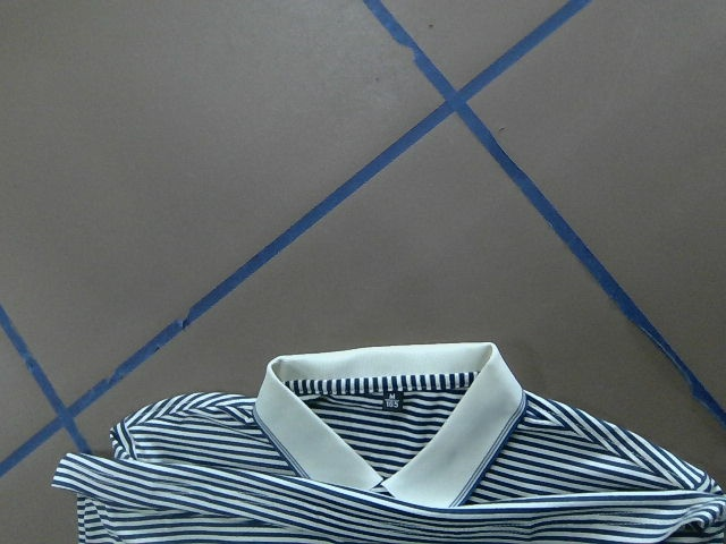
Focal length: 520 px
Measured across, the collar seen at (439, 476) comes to 3.7 inches.
